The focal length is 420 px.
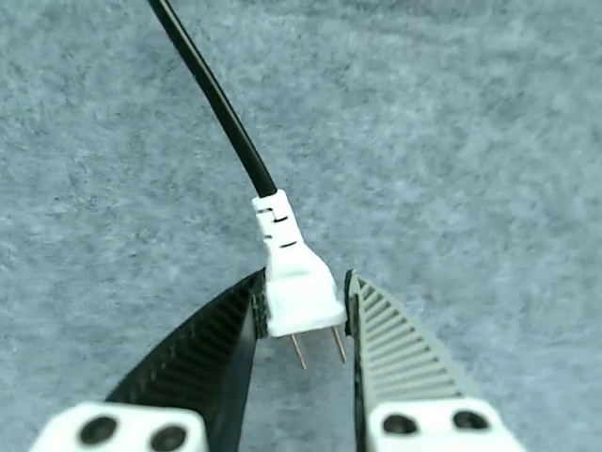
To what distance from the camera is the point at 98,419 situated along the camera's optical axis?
0.073 m

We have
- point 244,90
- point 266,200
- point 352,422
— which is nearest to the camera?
point 266,200

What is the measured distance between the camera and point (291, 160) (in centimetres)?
13.9

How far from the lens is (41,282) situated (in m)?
0.164

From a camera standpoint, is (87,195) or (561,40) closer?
(561,40)

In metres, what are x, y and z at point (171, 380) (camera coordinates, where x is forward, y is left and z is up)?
(0.086, 0.026, -0.031)

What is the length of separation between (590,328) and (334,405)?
9.2 cm

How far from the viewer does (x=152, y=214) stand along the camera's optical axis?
0.150m

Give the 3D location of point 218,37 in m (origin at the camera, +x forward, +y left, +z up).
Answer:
(0.132, 0.025, 0.058)

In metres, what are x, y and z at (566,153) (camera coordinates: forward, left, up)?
(0.127, -0.079, 0.022)

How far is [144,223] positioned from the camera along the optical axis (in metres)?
0.152

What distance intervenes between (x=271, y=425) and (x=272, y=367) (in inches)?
1.02

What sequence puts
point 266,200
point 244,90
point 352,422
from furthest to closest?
1. point 352,422
2. point 244,90
3. point 266,200

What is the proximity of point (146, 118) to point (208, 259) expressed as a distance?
5.2cm

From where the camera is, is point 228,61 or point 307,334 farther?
point 307,334

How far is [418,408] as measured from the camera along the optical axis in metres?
0.077

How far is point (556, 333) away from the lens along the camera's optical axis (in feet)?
0.465

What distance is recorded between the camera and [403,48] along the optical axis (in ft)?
0.414

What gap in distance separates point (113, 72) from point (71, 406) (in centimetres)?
13.6

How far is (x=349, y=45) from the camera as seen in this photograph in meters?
0.128

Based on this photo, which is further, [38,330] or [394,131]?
[38,330]

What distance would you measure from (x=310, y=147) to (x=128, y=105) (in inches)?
2.45

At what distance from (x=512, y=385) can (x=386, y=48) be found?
120mm
